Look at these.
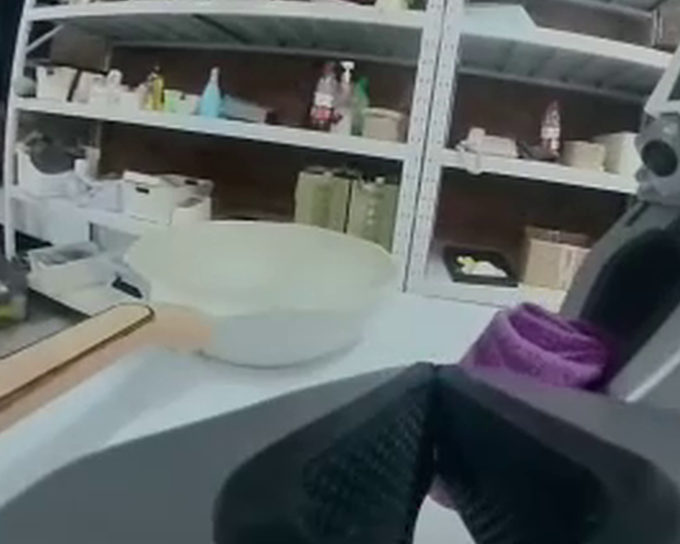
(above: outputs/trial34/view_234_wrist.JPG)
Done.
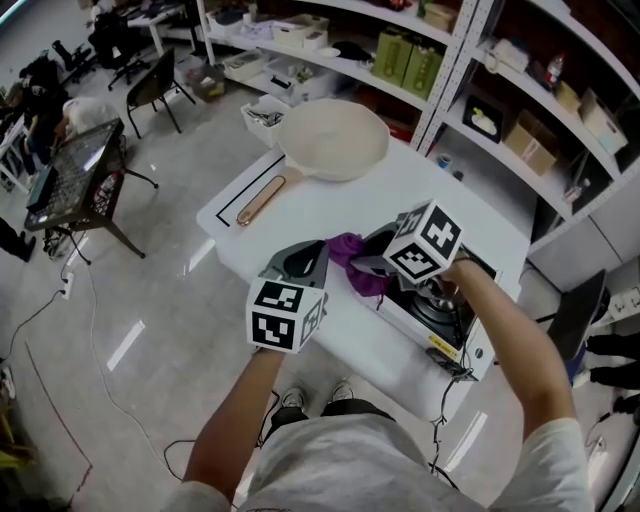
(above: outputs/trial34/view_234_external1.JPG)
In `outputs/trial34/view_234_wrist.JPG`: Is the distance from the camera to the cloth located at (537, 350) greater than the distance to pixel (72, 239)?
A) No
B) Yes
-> A) No
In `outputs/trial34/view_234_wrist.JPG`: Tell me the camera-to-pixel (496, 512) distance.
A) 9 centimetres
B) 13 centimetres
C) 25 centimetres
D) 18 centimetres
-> A) 9 centimetres
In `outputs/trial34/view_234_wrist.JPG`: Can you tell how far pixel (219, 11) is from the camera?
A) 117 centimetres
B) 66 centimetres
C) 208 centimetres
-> A) 117 centimetres
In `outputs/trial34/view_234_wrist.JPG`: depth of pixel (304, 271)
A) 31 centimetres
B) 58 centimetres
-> B) 58 centimetres
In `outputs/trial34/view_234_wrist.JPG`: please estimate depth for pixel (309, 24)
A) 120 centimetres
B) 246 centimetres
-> A) 120 centimetres
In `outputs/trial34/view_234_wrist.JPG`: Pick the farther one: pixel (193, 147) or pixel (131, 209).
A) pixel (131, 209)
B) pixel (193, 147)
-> B) pixel (193, 147)
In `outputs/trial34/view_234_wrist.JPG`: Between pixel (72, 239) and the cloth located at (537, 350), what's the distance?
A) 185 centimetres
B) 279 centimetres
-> B) 279 centimetres
